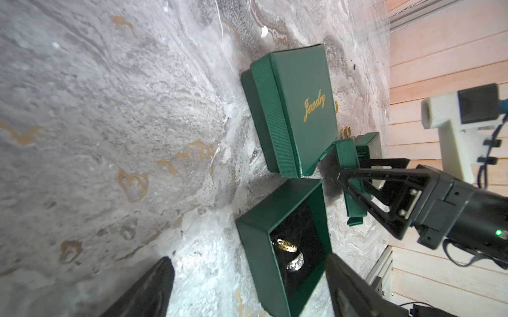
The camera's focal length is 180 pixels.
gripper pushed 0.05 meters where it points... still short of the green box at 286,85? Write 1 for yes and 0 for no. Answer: 1
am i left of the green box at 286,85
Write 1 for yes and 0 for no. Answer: 1
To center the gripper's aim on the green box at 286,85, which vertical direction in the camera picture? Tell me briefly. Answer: Direction: up.
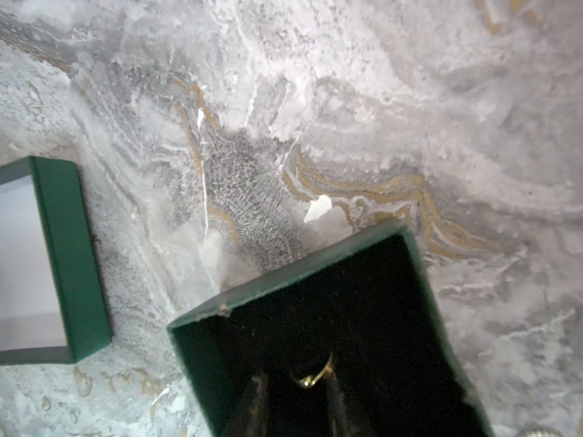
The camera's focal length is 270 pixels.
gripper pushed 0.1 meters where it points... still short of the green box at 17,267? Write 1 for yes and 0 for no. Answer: 0
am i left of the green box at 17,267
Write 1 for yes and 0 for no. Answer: 0
